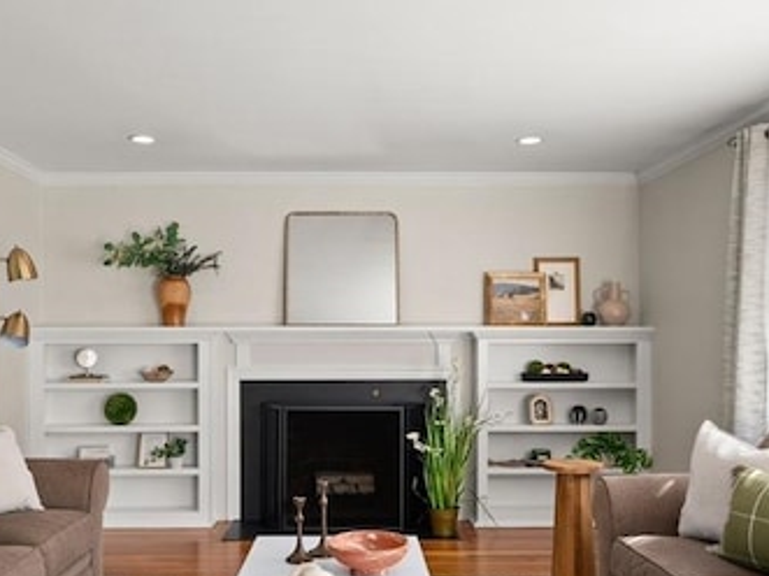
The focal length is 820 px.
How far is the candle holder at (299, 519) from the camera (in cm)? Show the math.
Opposite edges: (299, 496), (299, 564)
Physical size ≈ 23.7 cm
Size in the image = 564 - 496 = 68 px
Distance from the camera = focal length * physical size / size in the image = 820 * 23.7 / 68 = 285.8 cm
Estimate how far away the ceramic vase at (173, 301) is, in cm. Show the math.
Opposite edges: (173, 275), (173, 327)
Physical size ≈ 35.1 cm
Size in the image = 327 - 275 = 52 px
Distance from the camera = focal length * physical size / size in the image = 820 * 35.1 / 52 = 553.5 cm
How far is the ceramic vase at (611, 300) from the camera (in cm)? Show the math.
Opposite edges: (611, 279), (611, 326)
Physical size ≈ 31.8 cm
Size in the image = 326 - 279 = 47 px
Distance from the camera = focal length * physical size / size in the image = 820 * 31.8 / 47 = 554.8 cm
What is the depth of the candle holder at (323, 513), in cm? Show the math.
Opposite edges: (321, 477), (319, 558)
Physical size ≈ 28.1 cm
Size in the image = sqrt((321 - 319)^2 + (558 - 477)^2) = 81 px
Distance from the camera = focal length * physical size / size in the image = 820 * 28.1 / 81 = 284.5 cm
